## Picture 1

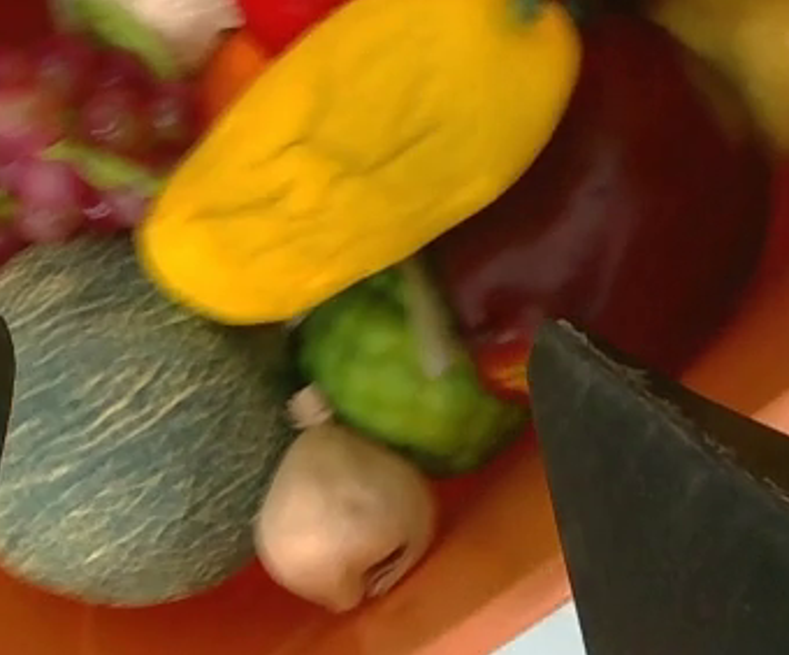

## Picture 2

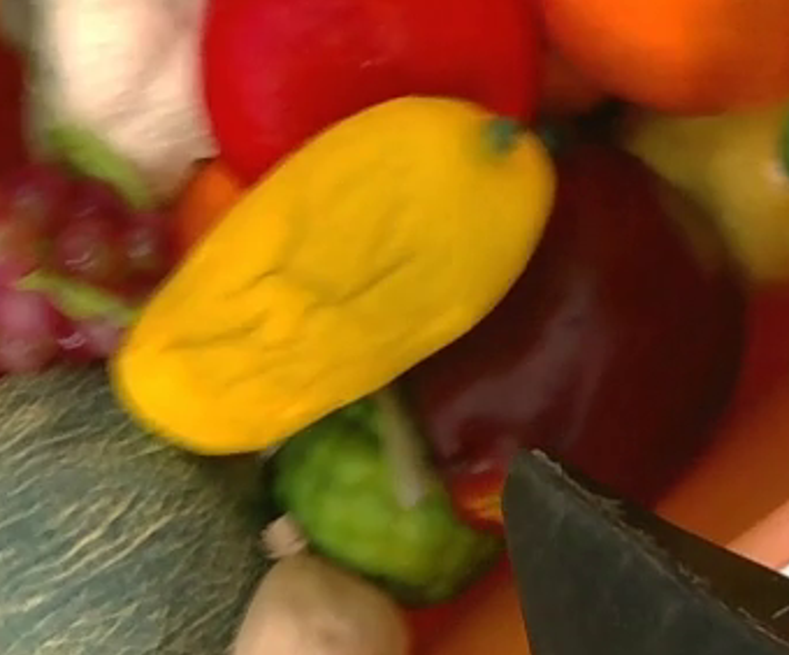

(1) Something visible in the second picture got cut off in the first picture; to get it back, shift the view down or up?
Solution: up
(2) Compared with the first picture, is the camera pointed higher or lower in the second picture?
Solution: higher
